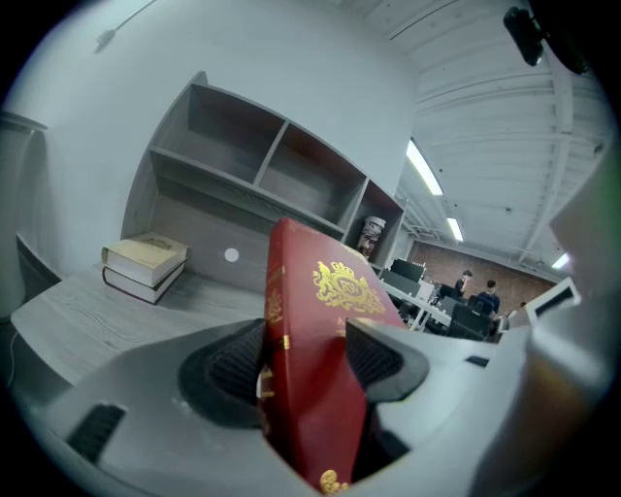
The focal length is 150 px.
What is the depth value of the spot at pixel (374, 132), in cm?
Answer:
around 56.7 cm
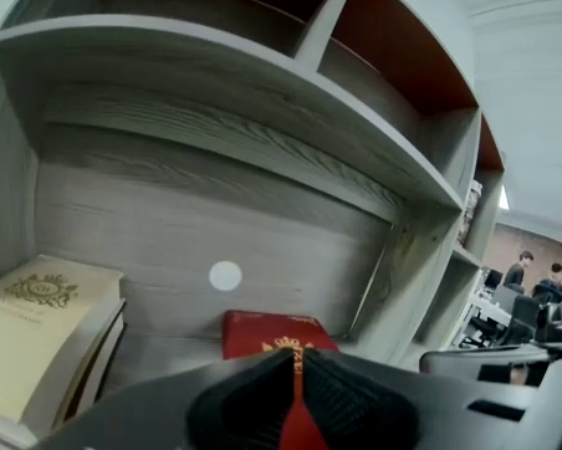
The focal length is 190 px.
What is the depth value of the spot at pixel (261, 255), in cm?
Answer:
around 28.2 cm
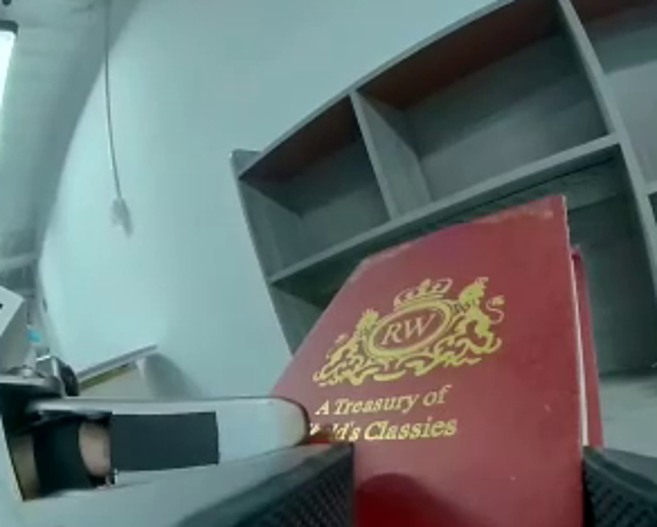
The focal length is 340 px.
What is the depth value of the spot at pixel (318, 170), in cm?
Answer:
around 70.3 cm
